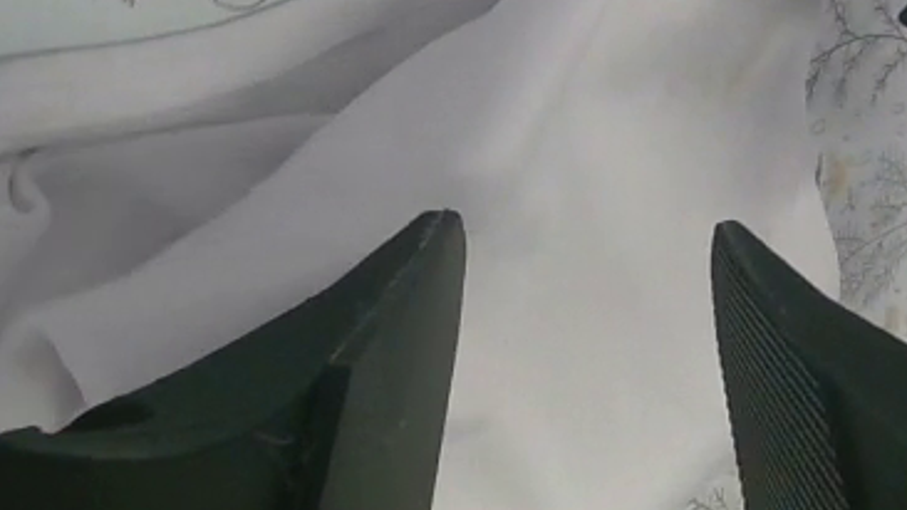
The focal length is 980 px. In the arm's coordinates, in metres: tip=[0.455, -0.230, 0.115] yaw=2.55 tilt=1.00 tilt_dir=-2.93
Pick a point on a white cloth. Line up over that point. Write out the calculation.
White cloth: pixel (583, 80)
Going straight down, the gripper lands at: (299, 146)
Gap right in the picture ≈ 0.067 m
Gap up in the picture ≈ 0.008 m
Picture right, in the arm's axes = (cos(yaw), sin(yaw)) = (cos(2.55), sin(2.55)) = (-0.830, 0.558)
Picture up, in the arm's axes = (-sin(yaw), cos(yaw)) = (-0.558, -0.830)
Move = gap right · picture right + gap up · picture up = 0.067 · (-0.830, 0.558) + 0.008 · (-0.558, -0.830) = (-0.060, 0.031) m
New position = tip + move = (0.455, -0.230) + (-0.060, 0.031) = (0.395, -0.199) m
Distance to move = √((-0.060)² + 0.031²) = 0.068 m
Lined up before moving (within 0.02 m)? 0.068 ≥ 0.02, so no
